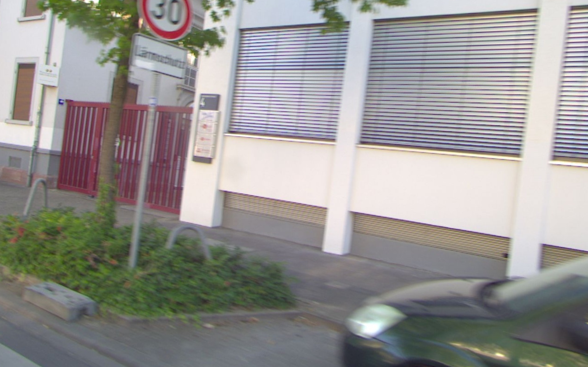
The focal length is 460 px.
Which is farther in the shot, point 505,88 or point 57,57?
point 57,57

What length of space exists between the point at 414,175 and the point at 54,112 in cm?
1090

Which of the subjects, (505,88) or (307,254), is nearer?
(505,88)

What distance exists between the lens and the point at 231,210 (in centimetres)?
1031

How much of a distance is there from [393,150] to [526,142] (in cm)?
211

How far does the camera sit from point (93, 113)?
14.5 metres

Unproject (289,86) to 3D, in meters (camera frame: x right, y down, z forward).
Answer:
(-0.09, -1.94, 9.47)

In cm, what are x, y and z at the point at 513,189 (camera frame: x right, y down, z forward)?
(344, 8, 724)

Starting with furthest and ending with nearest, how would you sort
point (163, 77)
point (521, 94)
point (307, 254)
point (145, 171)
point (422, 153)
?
point (145, 171) → point (307, 254) → point (422, 153) → point (521, 94) → point (163, 77)

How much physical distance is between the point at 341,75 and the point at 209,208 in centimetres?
403

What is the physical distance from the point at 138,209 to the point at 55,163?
3696 millimetres

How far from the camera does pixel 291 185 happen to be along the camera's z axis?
30.5 ft

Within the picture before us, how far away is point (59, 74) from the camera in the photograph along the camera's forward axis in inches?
529

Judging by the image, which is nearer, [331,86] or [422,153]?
[422,153]

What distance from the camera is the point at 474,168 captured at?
24.8 feet

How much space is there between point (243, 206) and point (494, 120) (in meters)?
5.33

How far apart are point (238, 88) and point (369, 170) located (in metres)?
3.65

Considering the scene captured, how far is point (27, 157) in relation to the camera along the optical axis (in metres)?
14.1

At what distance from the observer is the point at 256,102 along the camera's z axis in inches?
389

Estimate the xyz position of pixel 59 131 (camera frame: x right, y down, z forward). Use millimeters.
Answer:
(-7046, -1517, 13626)

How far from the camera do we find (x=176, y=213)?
36.7 ft

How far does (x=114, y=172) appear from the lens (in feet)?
18.7

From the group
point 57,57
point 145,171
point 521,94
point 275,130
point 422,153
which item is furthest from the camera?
point 57,57
